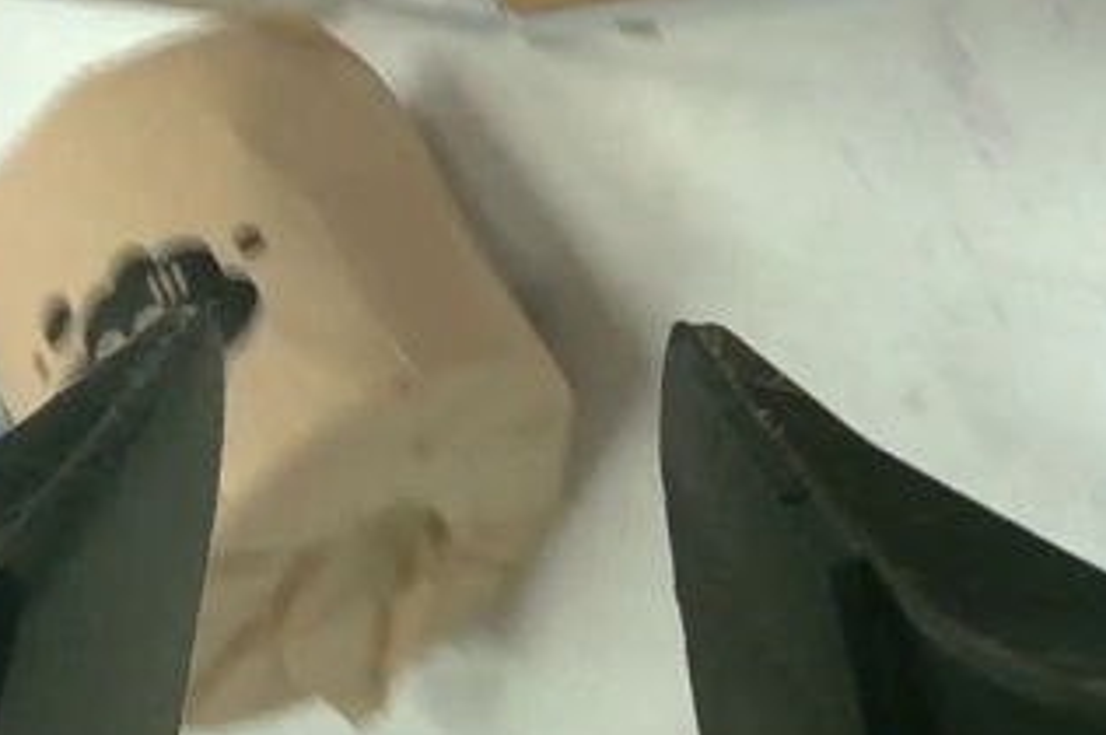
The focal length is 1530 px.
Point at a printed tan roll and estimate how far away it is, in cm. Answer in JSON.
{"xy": [215, 183], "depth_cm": 29.9}
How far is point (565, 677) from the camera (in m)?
0.32
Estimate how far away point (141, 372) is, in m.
0.12
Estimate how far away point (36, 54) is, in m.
0.54
